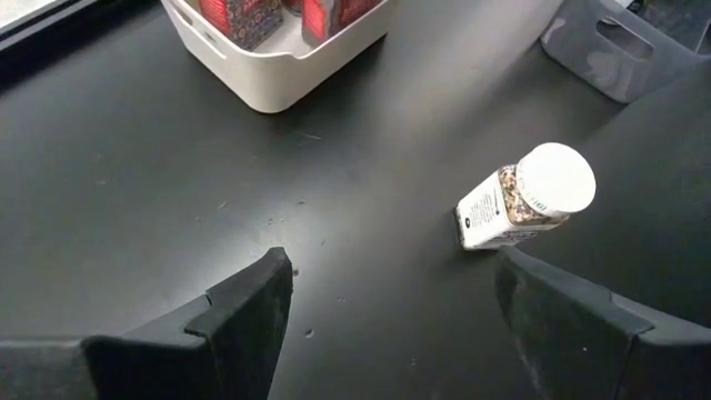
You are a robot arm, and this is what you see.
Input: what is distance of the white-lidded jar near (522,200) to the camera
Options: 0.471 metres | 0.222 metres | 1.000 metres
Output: 0.222 metres
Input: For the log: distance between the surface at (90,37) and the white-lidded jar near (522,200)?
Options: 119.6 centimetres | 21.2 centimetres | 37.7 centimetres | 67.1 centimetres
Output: 37.7 centimetres
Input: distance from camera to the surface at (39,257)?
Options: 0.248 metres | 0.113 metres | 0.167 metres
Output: 0.248 metres
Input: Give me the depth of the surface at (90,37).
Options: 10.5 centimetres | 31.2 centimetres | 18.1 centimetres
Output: 31.2 centimetres
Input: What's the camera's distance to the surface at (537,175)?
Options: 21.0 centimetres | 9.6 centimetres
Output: 21.0 centimetres
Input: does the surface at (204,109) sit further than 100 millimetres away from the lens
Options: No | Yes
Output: Yes
